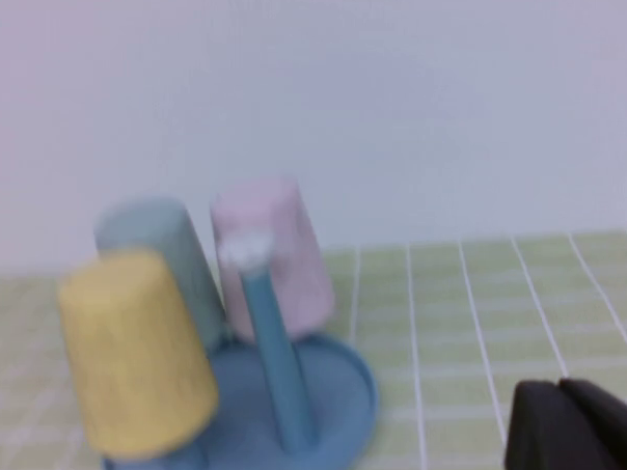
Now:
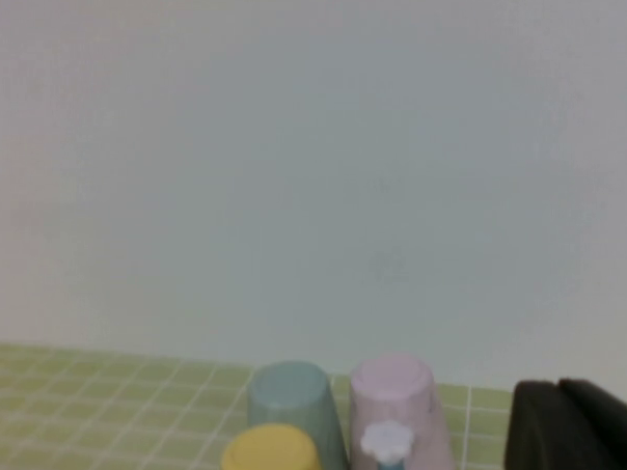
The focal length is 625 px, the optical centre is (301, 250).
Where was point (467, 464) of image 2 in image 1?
[356, 317]
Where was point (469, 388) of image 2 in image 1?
[358, 251]
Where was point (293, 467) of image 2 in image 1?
[141, 284]
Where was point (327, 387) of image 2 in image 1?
[185, 218]
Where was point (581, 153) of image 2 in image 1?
out of view
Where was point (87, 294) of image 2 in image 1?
out of view
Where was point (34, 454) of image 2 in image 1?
out of view
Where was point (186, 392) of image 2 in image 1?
[55, 295]
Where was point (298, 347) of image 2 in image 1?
hidden
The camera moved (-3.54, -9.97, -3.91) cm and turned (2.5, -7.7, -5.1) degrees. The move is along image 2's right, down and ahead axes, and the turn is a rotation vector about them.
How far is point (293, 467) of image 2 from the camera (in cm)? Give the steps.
Match in image 1: (141, 284)
Lens distortion: small
Corrected for the turn = (141, 284) rotated by (-2.5, 7.7, 5.1) degrees = (224, 300)
Shift in y = 300 − 467 = -167 px
Pixels from centre = 300 − 250 = 50 px
Depth = (focal length × move down − pixels from centre × move ahead) / shift = (625 × (-9.97) − 50 × (-3.91)) / (-167) = (-6231.25 − (-195.5)) / (-167) = -6035.75 / (-167) = 36.1 cm
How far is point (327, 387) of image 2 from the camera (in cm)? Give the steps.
Match in image 1: (185, 218)
Lens distortion: small
Corrected for the turn = (185, 218) rotated by (-2.5, 7.7, 5.1) degrees = (272, 239)
Shift in y = 239 − 387 = -148 px
Pixels from centre = 239 − 250 = -11 px
Depth = (focal length × move down − pixels from centre × move ahead) / shift = (625 × (-9.97) − (-11) × (-3.91)) / (-148) = (-6231.25 − 43.01) / (-148) = -6274.26 / (-148) = 42.4 cm
